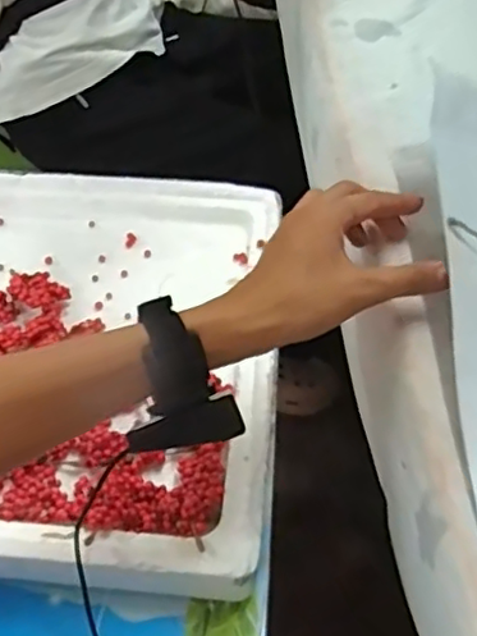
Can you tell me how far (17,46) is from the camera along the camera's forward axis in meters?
0.849

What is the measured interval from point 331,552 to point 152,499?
2.039 feet

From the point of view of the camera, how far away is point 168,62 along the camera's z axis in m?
0.955

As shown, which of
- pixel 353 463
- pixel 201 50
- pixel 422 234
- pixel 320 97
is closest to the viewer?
pixel 422 234

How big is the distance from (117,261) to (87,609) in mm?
368

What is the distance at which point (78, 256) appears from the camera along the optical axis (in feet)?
2.598

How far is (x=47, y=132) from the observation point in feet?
2.962

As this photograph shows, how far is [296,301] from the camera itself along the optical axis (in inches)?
17.23

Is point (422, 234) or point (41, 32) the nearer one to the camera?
point (422, 234)

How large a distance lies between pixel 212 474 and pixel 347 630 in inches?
21.55

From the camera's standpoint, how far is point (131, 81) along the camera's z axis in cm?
90.2

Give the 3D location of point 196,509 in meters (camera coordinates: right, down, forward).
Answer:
(-0.033, 0.148, 0.562)

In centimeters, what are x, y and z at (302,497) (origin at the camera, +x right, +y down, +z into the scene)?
(10.5, 29.7, 121.8)

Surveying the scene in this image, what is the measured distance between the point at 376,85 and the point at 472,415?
0.377 meters

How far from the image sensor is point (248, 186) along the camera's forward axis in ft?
2.667

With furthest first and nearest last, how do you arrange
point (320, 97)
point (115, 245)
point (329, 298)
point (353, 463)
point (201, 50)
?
point (353, 463) > point (201, 50) > point (115, 245) > point (320, 97) > point (329, 298)

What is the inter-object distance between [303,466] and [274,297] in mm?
858

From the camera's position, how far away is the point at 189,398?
441 millimetres

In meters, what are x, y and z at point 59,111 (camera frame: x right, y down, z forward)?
(-0.221, -0.255, 0.886)

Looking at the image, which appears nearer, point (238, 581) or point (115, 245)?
point (238, 581)

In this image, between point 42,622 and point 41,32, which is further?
point 41,32

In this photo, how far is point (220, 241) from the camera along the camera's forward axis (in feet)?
2.684

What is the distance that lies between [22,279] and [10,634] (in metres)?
0.341
